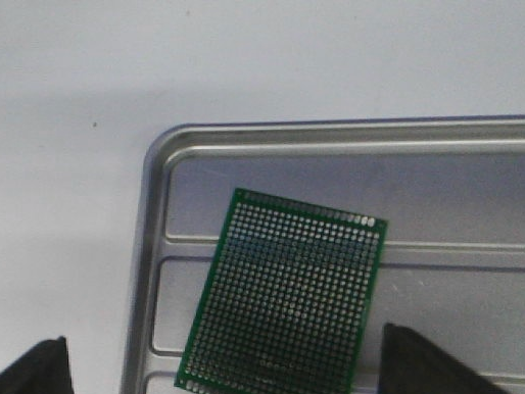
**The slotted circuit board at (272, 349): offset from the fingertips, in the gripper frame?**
Right by 1.7 cm, down by 3.4 cm, forward by 6.0 cm

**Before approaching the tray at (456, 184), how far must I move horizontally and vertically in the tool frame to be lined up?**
Right by 8.8 cm, up by 2.0 cm

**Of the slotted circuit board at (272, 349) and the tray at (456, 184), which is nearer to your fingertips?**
The slotted circuit board

